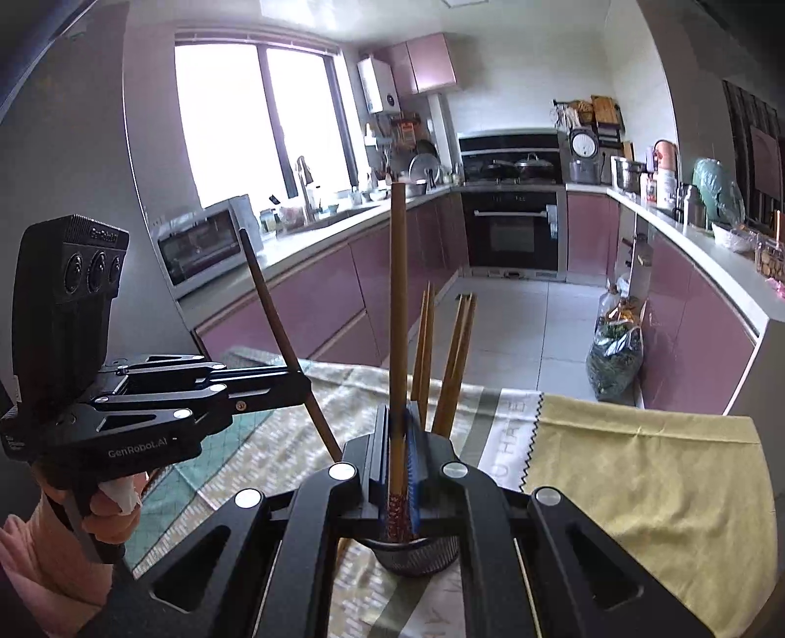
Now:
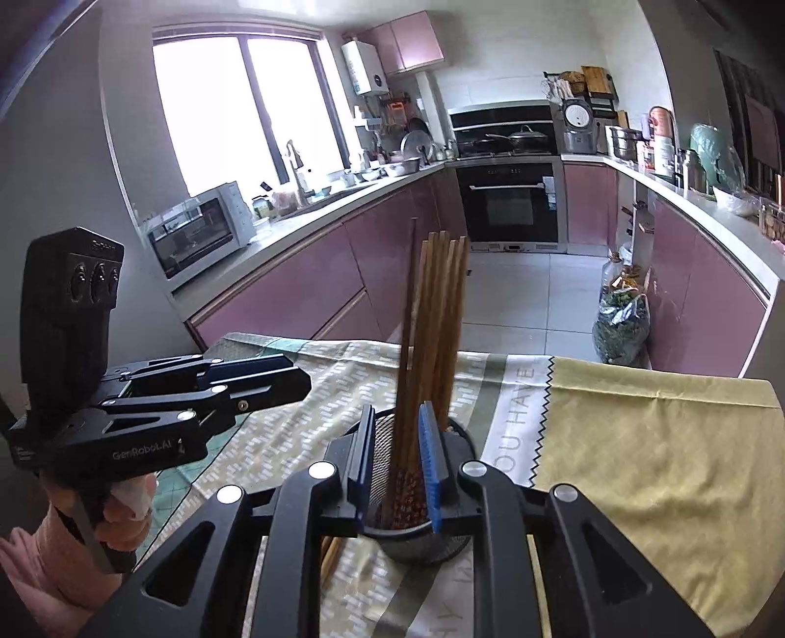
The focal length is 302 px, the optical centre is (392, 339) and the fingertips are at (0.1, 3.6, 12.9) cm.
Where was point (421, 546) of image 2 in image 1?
[414, 558]
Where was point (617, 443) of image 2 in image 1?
[597, 473]
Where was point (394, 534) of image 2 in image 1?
[391, 545]
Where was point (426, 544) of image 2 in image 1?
[418, 556]
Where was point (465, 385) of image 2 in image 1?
[460, 416]
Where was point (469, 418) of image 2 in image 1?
[462, 446]
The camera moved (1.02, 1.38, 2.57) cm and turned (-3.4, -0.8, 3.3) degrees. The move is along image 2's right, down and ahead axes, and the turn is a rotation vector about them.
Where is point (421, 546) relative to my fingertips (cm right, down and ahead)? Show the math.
Match in image 1: (414, 558)
Lens distortion: too large to triangulate
Estimated depth ≈ 15.1 cm
Right of the camera ≈ 1.8 cm
Down from the camera ≈ 12.5 cm
Offset = (right, down, depth) − fingertips = (1.8, 12.5, 15.1) − (0.1, 3.6, 12.9) = (1.7, 8.9, 2.2) cm
Between the fingers? no
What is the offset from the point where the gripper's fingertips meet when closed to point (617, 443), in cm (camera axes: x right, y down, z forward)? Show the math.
Match in image 1: (597, 473)
Lens distortion: noticeable, but triangulation still works here
Without the rotation = (597, 473) rotated by (3.4, 0.8, -3.3) degrees = (605, 441)
Shift in x = 605 − 617 = -12 px
Pixels from centre = 605 − 392 = 213 px
Depth = (focal length × move right − pixels from centre × move ahead) / shift = (302 × 1.02 − 213 × 2.57) / (-12) = (308.04 − 547.41) / (-12) = -239.37 / (-12) = 19.9 cm
Right of the camera ≈ 19.8 cm
Down from the camera ≈ 9.2 cm
Offset = (right, down, depth) − fingertips = (19.8, 9.2, 19.9) − (0.1, 3.6, 12.9) = (19.7, 5.6, 7.0) cm
Between the fingers? no
